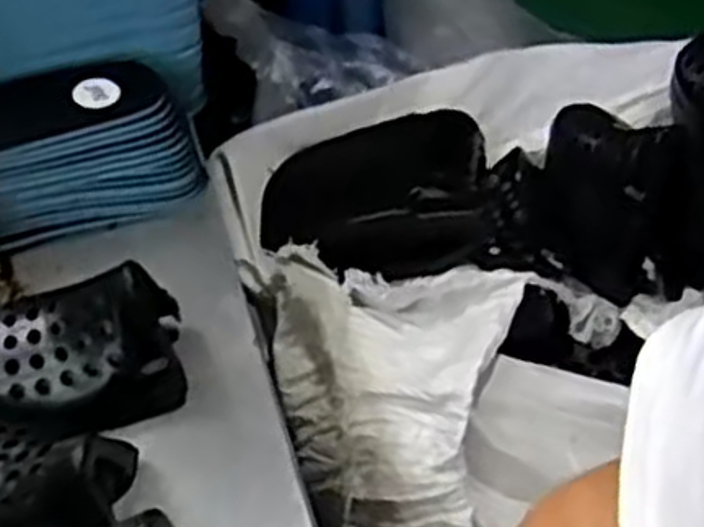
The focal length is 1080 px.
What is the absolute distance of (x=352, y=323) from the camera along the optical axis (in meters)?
0.763

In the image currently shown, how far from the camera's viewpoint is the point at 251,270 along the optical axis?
80.7cm

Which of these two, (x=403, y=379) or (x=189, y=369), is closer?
(x=189, y=369)

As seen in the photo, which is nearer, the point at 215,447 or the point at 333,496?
the point at 215,447

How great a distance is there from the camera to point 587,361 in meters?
0.817

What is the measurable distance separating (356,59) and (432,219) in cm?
38.6

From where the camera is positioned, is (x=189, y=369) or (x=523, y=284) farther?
(x=523, y=284)

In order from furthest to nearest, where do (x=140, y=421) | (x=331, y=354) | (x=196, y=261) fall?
(x=331, y=354) > (x=196, y=261) > (x=140, y=421)

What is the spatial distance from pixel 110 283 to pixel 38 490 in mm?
119

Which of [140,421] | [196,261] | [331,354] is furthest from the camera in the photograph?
[331,354]

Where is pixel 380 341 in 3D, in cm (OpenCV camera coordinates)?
(2.0, 5.5, 75.9)

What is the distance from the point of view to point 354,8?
1.528 metres

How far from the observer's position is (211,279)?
0.666 m

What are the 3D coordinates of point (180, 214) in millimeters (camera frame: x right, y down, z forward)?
(-107, -30, 690)

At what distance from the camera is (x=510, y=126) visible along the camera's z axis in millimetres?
926

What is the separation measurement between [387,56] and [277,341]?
0.457 meters

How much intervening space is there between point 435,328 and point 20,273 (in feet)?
0.919

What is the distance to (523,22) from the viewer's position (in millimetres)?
1397

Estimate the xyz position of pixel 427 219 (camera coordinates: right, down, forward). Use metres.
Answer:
(0.054, -0.031, 0.771)

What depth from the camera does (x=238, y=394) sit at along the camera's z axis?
0.618 metres

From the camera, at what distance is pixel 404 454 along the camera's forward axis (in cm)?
71.2

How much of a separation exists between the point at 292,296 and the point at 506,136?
270 millimetres

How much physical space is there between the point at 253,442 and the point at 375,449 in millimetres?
152
